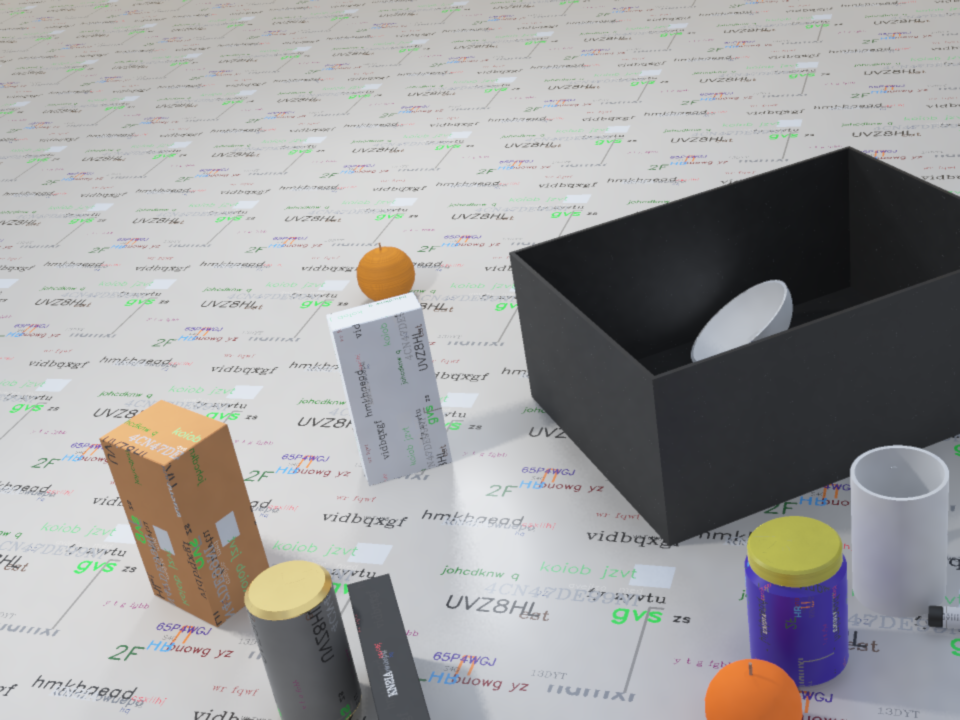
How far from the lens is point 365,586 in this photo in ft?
3.348

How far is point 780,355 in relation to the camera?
110.0 cm

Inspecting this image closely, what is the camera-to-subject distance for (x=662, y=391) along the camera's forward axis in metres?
1.069

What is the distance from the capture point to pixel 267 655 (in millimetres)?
981

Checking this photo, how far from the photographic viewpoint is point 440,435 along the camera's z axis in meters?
1.291

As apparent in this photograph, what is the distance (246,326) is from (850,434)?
0.789m

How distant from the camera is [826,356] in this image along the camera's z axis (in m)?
1.120

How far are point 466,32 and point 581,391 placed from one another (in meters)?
1.571

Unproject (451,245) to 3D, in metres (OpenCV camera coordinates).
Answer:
(-0.038, -0.153, 1.761)

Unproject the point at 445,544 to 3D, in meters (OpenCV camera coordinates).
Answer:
(-0.031, 0.167, 1.195)

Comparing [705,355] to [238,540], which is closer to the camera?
[238,540]

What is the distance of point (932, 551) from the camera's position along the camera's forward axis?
0.997 metres

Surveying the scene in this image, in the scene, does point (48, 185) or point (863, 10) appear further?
point (863, 10)

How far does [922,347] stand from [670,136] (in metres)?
0.892

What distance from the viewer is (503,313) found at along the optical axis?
1.568 metres

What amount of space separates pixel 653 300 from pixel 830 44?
1.048 meters

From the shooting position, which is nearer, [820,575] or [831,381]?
[820,575]

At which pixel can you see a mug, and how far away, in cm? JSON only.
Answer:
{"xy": [899, 530], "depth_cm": 98.4}
